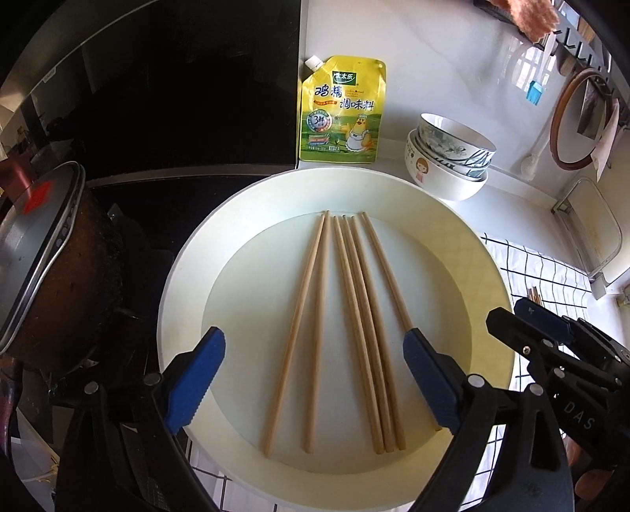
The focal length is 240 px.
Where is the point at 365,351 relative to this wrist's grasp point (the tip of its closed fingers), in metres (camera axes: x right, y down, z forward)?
(0.043, 0.038, 0.059)

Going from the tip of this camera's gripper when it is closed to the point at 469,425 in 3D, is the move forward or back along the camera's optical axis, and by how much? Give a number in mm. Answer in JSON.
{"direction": "back", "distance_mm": 84}

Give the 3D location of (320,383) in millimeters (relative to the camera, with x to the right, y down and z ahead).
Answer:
(5, 95, 176)

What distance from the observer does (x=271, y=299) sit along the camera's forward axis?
21.1 cm

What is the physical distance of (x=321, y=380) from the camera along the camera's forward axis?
0.583 ft

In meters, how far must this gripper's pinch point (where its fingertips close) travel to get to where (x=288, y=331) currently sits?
0.07

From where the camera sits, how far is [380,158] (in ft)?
1.22

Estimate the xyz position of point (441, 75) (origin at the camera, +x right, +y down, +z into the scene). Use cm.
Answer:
(19.1, -28.6, 24.2)

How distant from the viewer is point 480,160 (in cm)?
22.9

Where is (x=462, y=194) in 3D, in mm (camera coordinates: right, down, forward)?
(210, -100, 286)

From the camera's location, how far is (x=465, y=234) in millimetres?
207

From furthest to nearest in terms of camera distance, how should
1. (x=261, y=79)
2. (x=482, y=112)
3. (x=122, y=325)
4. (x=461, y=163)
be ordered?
(x=482, y=112), (x=461, y=163), (x=261, y=79), (x=122, y=325)

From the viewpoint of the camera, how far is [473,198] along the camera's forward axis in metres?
0.36

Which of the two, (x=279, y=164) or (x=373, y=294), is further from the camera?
(x=279, y=164)

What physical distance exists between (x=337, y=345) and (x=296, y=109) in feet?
0.89

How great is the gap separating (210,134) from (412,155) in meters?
0.28

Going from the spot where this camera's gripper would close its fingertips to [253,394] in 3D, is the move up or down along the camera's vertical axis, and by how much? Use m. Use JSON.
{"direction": "down", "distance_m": 0.068}

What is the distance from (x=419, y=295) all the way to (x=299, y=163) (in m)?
0.26

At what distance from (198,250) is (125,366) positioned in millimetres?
124

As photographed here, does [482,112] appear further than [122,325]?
Yes

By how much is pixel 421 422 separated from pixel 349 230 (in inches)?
7.93

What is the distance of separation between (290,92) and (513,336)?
1.036 feet

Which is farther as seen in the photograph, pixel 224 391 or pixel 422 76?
pixel 422 76

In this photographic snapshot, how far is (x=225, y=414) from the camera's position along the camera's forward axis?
15.6 cm

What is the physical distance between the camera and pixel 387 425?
157 mm

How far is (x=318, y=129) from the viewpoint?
319 millimetres

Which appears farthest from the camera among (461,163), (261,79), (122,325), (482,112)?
(482,112)
